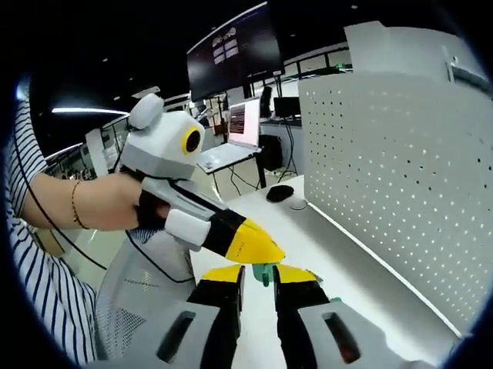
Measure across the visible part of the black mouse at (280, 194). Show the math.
Real size: about 8.7 cm
Edge pixels: (267, 194), (292, 194)
Apparent size = 292 - 267 = 25 px
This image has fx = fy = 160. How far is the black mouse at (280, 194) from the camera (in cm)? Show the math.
Distance = focal length * real size / apparent size = 160 * 8.7 / 25 = 55.7 cm
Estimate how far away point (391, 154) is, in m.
0.200
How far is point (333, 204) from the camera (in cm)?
39.1
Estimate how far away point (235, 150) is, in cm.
78.6
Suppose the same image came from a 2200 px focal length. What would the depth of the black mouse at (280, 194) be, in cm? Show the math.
Distance = focal length * real size / apparent size = 2200 * 8.7 / 25 = 765.6 cm
